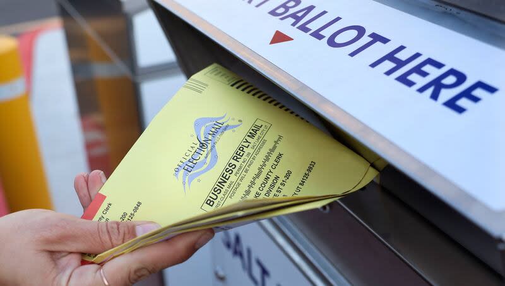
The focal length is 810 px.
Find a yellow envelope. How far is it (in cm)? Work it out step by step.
Location: (224, 162)
Edge pixels: (100, 190), (365, 160)
Size in pixels = sqrt((365 - 100)**2 + (190 - 160)**2) = 267 px
True size ~ 17.5 cm
Depth = focal length * true size / size in pixels = 810 * 17.5 / 267 = 53.1 cm
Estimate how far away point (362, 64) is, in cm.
48.0
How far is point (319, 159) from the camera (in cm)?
52.5
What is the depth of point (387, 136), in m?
0.427
